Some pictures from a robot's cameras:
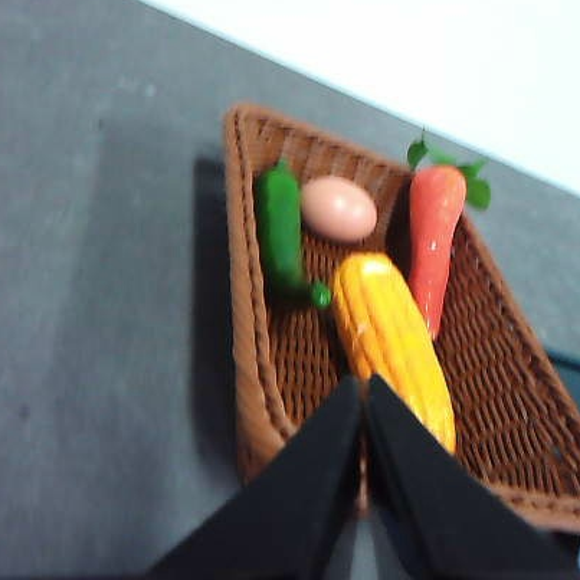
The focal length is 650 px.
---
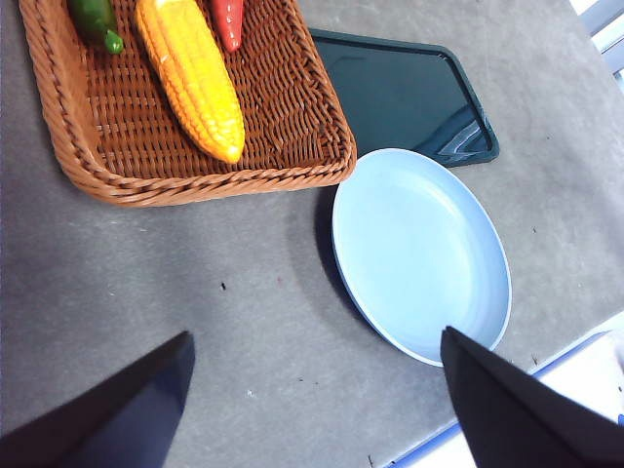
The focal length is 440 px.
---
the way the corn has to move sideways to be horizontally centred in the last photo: right.
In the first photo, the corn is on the right.
